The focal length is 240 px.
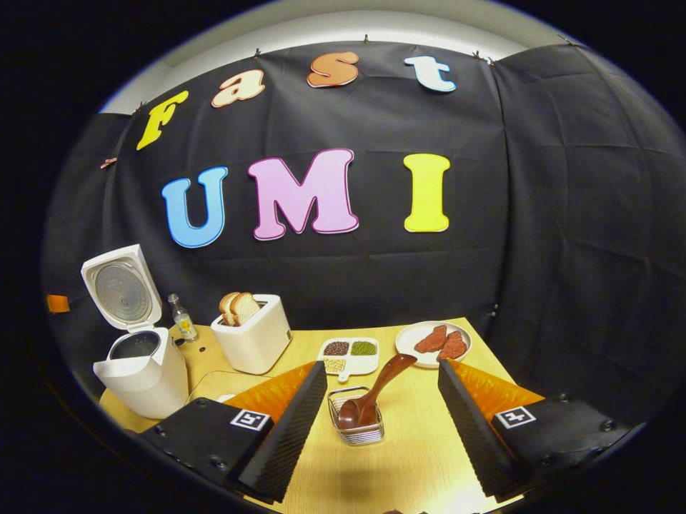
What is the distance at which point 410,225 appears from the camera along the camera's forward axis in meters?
0.75

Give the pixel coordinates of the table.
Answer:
(417, 457)

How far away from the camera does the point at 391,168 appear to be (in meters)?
0.71

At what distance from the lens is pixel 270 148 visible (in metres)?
0.69

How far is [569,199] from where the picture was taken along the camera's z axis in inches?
17.37

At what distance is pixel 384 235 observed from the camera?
29.81 inches

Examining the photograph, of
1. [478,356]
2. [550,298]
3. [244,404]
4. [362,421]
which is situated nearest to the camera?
[244,404]

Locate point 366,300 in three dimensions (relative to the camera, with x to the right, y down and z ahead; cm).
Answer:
(8.0, 17.5, 80.5)

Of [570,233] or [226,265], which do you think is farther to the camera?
[226,265]

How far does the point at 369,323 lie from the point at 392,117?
87.1 cm

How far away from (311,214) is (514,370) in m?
1.08

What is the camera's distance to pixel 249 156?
27.34 inches

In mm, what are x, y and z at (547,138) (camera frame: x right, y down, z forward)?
(695, -508, 457)

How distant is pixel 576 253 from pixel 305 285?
93.2 cm

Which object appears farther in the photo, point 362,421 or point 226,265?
point 226,265

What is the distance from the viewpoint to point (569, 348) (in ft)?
1.37

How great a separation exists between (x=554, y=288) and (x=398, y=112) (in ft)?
2.97

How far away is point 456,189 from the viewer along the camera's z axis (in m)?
0.72
